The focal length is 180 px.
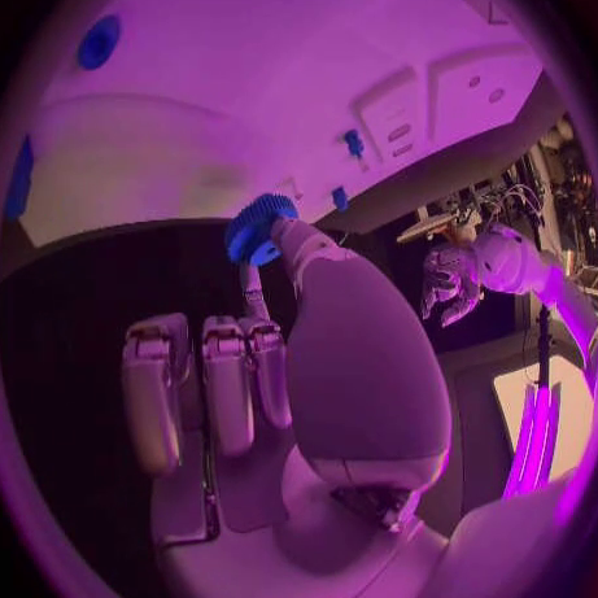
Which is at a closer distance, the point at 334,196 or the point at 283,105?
the point at 283,105

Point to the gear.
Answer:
(258, 227)

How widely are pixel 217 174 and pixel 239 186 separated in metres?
0.03

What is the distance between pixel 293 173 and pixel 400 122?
11.1 centimetres

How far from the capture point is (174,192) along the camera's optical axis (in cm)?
11.2

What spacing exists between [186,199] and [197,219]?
3.9cm

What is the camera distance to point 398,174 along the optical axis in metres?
0.23

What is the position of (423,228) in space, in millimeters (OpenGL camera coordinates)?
(1084, 488, -1259)

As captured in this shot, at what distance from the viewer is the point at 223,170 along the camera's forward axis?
4.75 inches

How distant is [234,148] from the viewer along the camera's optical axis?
0.10 m

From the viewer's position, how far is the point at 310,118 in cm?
10.3

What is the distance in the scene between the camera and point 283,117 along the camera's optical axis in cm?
9.5

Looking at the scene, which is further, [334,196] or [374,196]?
[374,196]

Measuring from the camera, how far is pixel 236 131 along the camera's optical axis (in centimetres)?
9.3

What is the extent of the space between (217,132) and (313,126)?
0.236ft

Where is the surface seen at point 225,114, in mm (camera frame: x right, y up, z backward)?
(-44, 87, -77)

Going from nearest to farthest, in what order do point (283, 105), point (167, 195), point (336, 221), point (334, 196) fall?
point (283, 105), point (167, 195), point (334, 196), point (336, 221)

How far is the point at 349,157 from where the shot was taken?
0.539 feet
